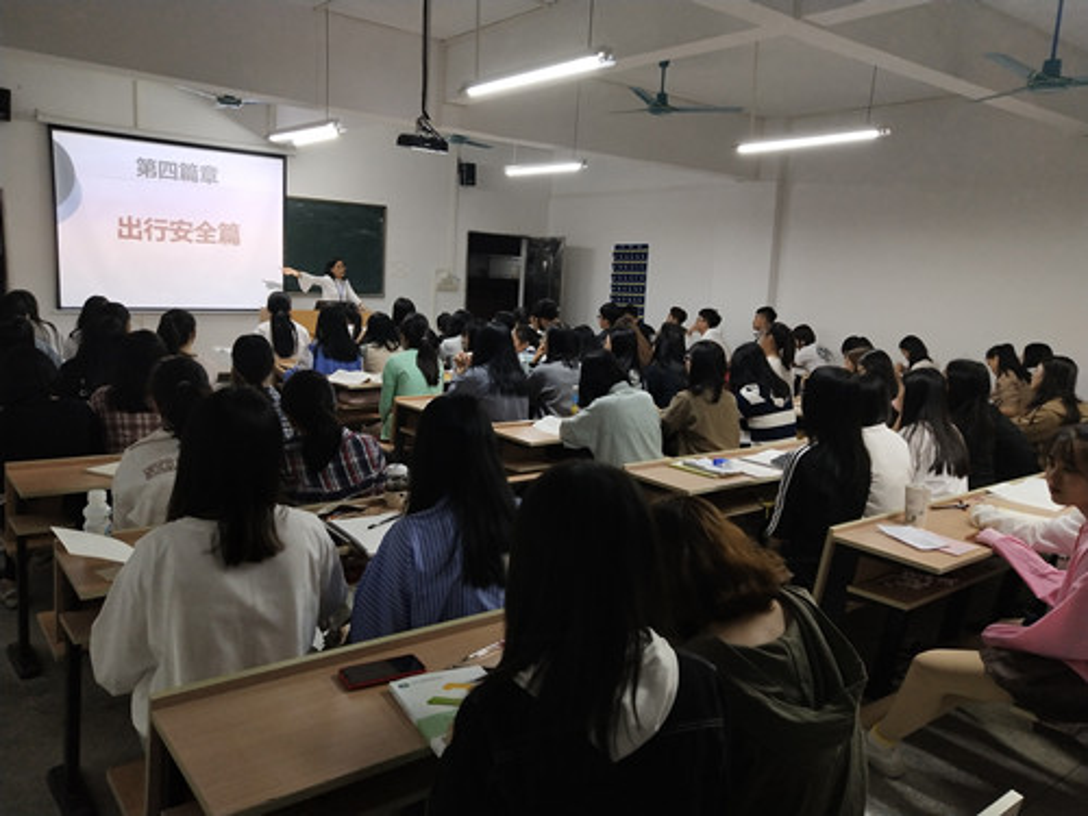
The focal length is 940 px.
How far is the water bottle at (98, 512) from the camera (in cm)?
251.1
